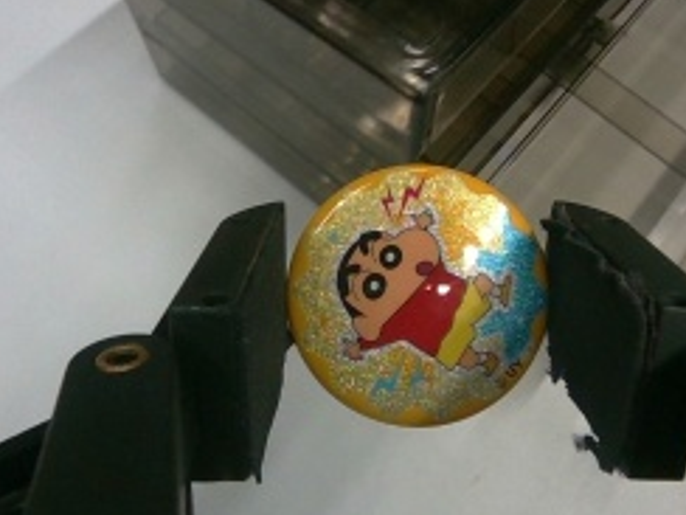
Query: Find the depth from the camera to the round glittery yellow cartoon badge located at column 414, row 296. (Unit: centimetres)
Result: The round glittery yellow cartoon badge located at column 414, row 296 sits about 8.7 centimetres away.
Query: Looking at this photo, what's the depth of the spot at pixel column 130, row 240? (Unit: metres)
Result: Somewhere near 0.239 metres.
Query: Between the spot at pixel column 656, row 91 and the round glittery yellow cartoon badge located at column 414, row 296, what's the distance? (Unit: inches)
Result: Looks like 8.9 inches.
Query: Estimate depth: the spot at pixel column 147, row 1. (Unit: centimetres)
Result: That's 20.6 centimetres.
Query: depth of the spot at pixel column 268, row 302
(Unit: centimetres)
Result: Its depth is about 8.5 centimetres.
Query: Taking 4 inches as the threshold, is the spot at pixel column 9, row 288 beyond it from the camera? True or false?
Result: true
